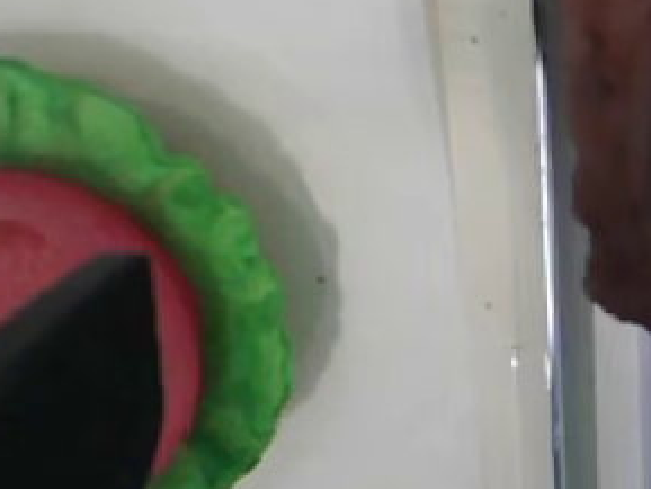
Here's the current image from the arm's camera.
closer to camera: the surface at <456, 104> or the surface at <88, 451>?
the surface at <88, 451>
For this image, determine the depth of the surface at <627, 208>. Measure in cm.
14.9 centimetres
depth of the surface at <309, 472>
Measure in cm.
28.0 centimetres
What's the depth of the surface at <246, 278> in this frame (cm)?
23.7 centimetres
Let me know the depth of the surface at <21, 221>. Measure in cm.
23.4 centimetres
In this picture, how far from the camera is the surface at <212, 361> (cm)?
24.7 centimetres
